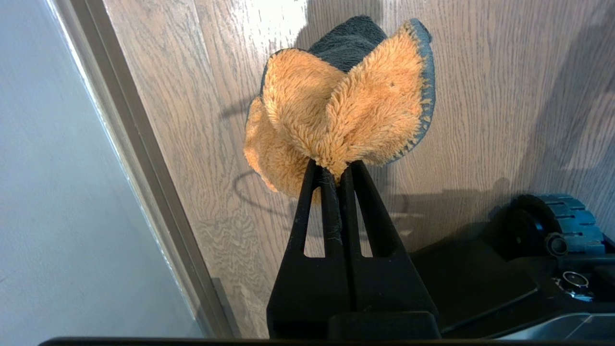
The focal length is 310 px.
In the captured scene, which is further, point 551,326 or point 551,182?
point 551,182

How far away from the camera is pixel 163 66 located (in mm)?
436

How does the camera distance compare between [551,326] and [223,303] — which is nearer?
[551,326]

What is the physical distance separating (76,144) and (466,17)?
0.501 m

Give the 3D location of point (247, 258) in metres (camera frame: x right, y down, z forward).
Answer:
(-0.116, 0.155, 0.613)

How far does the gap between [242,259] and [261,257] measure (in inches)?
1.49

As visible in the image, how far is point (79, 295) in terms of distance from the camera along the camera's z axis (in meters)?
0.352

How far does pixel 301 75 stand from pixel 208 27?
0.320m

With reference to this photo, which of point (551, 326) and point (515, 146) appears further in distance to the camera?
point (515, 146)

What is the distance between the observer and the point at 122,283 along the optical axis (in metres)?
0.420

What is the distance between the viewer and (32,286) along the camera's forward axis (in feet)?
0.987

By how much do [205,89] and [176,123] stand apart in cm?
7.3

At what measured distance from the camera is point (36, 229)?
12.12 inches

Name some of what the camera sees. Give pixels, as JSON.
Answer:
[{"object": "cloth", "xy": [336, 111]}]

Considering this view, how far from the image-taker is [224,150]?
0.501 meters

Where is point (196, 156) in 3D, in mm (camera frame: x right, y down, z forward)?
(-177, -36, 506)

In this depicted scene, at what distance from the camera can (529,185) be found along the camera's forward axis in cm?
51.9

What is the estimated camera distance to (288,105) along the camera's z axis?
0.150 meters
